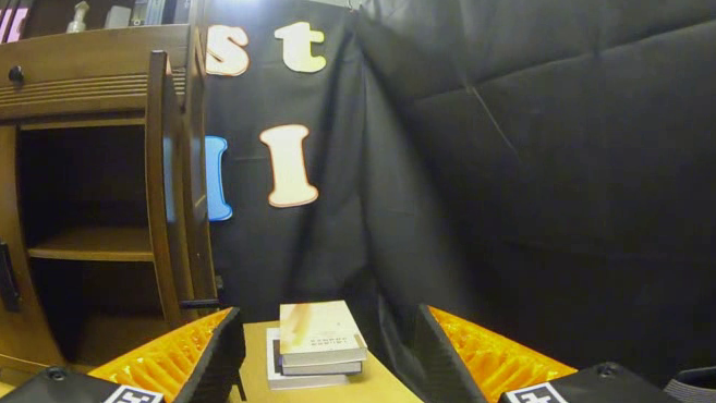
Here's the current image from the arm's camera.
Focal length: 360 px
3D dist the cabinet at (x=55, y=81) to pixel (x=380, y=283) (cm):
110.4
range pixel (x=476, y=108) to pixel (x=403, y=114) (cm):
33.5
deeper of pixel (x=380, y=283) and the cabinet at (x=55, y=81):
pixel (x=380, y=283)
